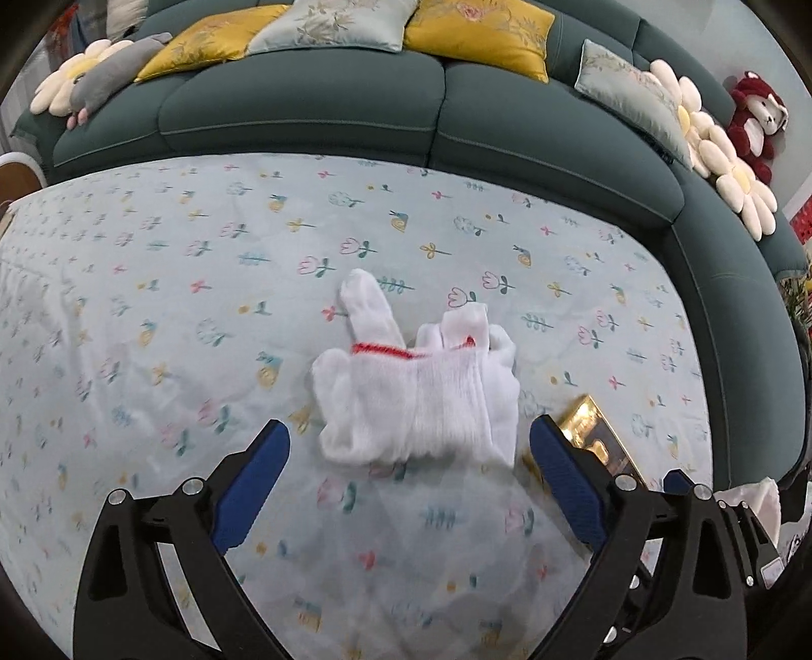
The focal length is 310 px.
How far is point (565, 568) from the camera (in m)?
0.125
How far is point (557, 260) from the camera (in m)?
0.227
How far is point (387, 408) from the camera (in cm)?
12.4
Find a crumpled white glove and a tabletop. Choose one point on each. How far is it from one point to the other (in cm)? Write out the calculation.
Crumpled white glove: pixel (420, 391), depth ≈ 12.7 cm
Tabletop: pixel (151, 284), depth ≈ 16.8 cm
Offset across the image ≈ 19.8 cm
Depth offset = 16.8 - 12.7 = 4.1 cm
Straight-line distance = √(offset across the image² + depth offset²) = √(19.8² + 4.1²) = 20.2 cm
